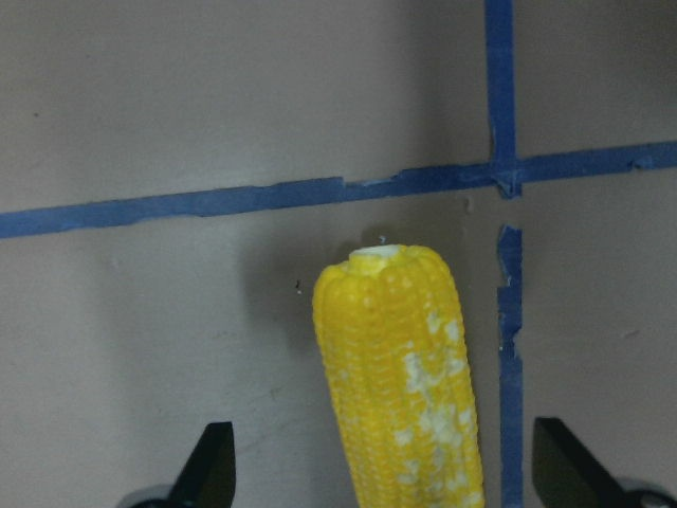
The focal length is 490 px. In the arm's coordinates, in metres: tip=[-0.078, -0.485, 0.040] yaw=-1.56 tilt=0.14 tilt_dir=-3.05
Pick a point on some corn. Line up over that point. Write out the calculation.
Corn: at (386, 307)
Spot straight below the gripper: (378, 425)
Error right in the picture ≈ 0.002 m
Error up in the picture ≈ 0.041 m
Picture right, in the arm's axes = (cos(yaw), sin(yaw)) = (cos(-1.56), sin(-1.56)) = (0.011, -1.000)
Picture up, in the arm's axes = (-sin(yaw), cos(yaw)) = (1.000, 0.011)
Move = error right × picture right + error up × picture up = 0.002 × (0.011, -1.000) + 0.041 × (1.000, 0.011) = (0.041, -0.002) m
Goal = tip + move = (-0.078, -0.485) + (0.041, -0.002) = (-0.037, -0.487) m
Distance to move = √(0.041² + (-0.002)²) = 0.041 m
Lined up already (within 0.02 m)? 0.041 ≥ 0.02, so no
